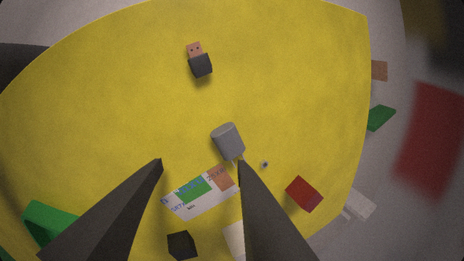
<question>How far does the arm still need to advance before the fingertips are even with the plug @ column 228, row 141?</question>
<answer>2.0 cm</answer>
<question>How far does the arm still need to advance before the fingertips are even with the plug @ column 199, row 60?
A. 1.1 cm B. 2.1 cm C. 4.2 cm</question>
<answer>B</answer>
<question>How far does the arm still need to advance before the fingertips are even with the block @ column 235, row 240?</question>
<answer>0.6 cm</answer>
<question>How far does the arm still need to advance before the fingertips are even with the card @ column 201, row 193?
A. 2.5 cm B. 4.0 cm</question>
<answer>A</answer>
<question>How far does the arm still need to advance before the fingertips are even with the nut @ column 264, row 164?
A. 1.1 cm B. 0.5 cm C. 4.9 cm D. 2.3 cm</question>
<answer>C</answer>
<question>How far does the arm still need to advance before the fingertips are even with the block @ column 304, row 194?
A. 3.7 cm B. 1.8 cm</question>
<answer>A</answer>
